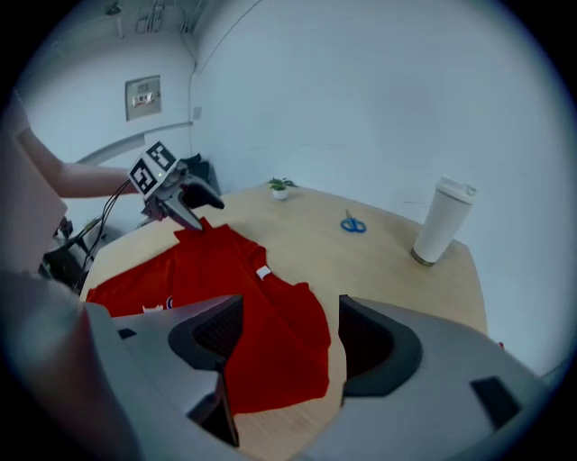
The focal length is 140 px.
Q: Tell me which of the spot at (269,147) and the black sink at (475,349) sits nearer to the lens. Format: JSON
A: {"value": null}
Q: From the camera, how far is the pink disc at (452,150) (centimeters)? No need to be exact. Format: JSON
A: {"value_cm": null}
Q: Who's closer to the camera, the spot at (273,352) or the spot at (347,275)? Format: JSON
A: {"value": "spot at (273,352)"}
